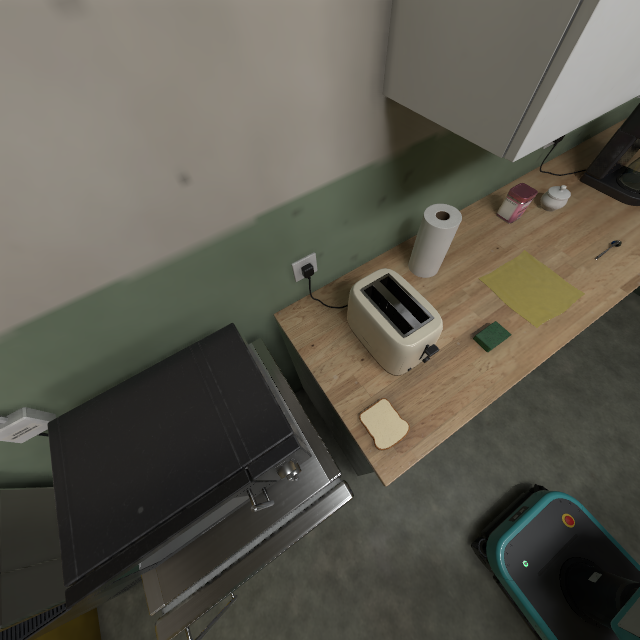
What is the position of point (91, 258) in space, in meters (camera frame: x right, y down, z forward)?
(-0.429, -0.115, 0.519)

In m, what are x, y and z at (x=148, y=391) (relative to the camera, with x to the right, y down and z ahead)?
(-0.397, 0.166, 0.641)

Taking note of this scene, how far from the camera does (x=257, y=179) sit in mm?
585

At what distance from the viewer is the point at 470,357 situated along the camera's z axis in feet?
2.788

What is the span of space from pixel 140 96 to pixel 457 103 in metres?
0.502

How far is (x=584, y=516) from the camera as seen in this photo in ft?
3.818

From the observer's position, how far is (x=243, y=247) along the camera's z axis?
0.694 meters

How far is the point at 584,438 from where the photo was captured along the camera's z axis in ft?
4.981

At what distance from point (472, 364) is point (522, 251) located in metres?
0.536

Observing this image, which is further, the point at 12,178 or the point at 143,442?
the point at 143,442

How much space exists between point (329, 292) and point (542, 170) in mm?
1179

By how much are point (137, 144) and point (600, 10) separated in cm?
61.6

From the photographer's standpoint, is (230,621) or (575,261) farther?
(230,621)

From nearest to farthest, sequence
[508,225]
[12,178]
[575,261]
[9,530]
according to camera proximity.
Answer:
[12,178]
[9,530]
[575,261]
[508,225]

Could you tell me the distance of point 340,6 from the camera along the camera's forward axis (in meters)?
0.448

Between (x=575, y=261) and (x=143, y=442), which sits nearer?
(x=143, y=442)

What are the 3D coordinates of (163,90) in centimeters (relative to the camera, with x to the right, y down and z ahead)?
(-23.0, -33.7, 40.6)

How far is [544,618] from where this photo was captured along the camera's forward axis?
1025mm

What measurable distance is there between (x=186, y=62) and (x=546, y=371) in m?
2.179

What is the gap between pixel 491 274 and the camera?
0.998 metres

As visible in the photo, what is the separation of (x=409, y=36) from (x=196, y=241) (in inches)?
21.81

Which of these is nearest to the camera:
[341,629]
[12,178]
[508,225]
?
[12,178]

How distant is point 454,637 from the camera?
1179 mm
